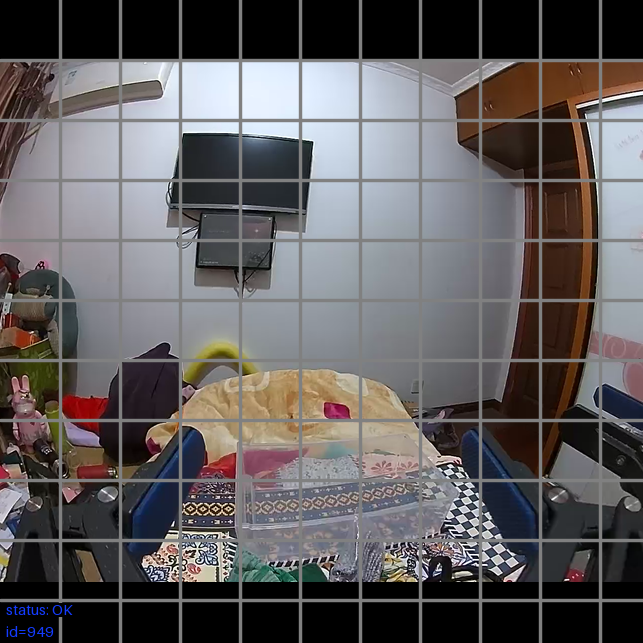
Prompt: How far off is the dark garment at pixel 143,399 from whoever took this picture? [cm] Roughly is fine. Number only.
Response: 81

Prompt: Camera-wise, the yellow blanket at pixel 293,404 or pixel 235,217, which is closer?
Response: yellow blanket at pixel 293,404

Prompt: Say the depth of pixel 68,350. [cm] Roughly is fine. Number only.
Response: 125

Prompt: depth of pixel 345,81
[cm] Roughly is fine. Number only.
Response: 156

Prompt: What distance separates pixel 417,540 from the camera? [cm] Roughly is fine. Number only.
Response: 31

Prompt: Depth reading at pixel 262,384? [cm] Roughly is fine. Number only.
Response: 96

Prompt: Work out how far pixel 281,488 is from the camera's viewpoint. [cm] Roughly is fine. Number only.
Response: 41

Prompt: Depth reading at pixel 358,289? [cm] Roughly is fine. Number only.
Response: 181

